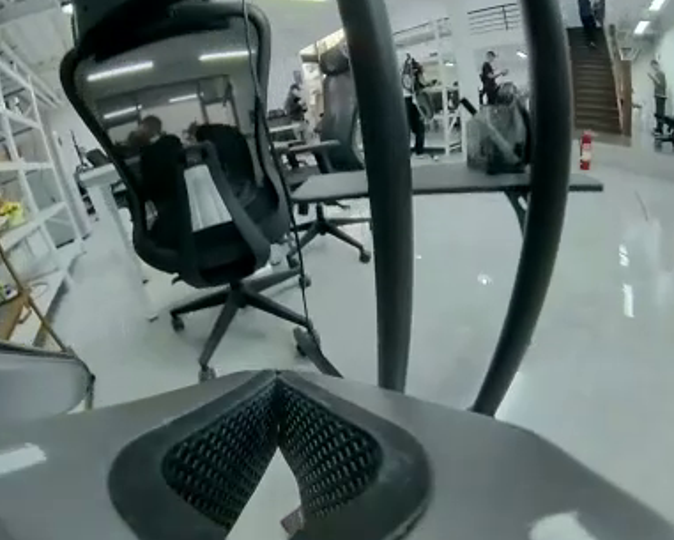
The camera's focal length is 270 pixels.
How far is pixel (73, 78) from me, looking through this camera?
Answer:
0.311 metres.
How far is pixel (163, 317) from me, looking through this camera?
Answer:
1.125 metres.
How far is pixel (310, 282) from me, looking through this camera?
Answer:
1.257 metres.
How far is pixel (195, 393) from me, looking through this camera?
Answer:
0.077 metres.
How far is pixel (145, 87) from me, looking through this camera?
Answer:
0.419 metres.
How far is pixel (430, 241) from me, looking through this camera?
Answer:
1.495 metres.
